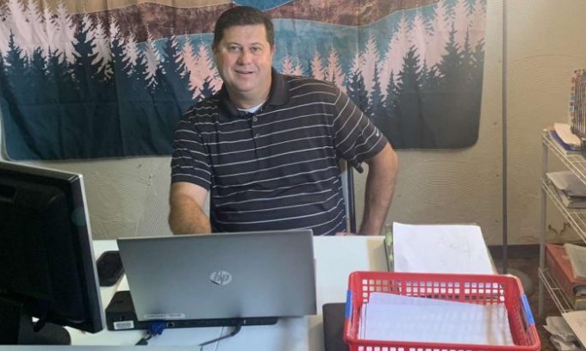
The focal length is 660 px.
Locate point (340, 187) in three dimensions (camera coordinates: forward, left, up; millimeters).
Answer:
(2080, -152, -37)

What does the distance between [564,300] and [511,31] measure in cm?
113

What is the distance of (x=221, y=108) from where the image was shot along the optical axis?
2.00m

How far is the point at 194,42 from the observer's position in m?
2.78

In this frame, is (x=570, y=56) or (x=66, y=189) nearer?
(x=66, y=189)

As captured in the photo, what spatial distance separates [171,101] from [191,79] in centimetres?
13

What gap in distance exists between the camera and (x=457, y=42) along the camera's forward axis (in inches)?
106

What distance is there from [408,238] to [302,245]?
0.45 metres

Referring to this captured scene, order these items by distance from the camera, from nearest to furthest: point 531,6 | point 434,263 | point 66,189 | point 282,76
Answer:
point 66,189 < point 434,263 < point 282,76 < point 531,6

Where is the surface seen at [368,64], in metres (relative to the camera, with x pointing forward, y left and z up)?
(2.74, -0.32, 0.47)

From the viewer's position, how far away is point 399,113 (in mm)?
2796

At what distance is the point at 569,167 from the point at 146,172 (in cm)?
181

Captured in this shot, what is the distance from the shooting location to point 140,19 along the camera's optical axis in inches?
109

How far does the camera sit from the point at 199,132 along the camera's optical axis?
6.52 feet

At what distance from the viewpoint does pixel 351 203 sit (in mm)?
2096

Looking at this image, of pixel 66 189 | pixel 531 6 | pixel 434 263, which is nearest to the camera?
pixel 66 189

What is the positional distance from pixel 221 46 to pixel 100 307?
104cm

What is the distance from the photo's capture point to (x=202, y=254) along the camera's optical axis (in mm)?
1217

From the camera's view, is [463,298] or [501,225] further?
[501,225]

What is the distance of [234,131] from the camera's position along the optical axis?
1.98m

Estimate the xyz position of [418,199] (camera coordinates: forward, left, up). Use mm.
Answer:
(2960, -571, -108)

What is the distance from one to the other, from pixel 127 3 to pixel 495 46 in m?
1.55

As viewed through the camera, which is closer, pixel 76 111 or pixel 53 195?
pixel 53 195
